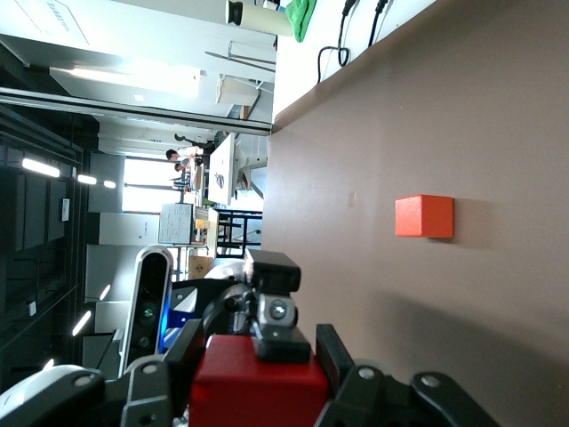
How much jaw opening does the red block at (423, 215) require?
Around 2.5 inches.

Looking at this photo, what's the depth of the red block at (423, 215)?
Around 15.3 inches.

